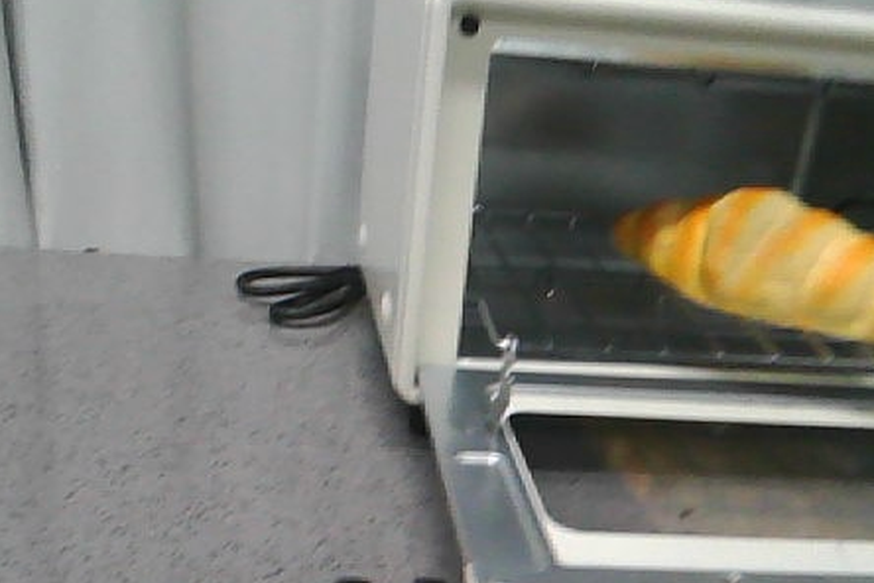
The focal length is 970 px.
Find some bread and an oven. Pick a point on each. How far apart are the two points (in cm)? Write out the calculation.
Bread: pixel (754, 255), depth ≈ 40.9 cm
Oven: pixel (802, 461), depth ≈ 45.8 cm
Gap in the image plane ≈ 10.0 cm
Depth gap = 45.8 - 40.9 = 4.9 cm
Straight-line distance = √(gap in the image plane² + depth gap²) = √(10.0² + 4.9²) = 11.1 cm
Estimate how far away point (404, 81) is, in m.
0.418
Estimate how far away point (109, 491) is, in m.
0.388
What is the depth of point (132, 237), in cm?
66.6
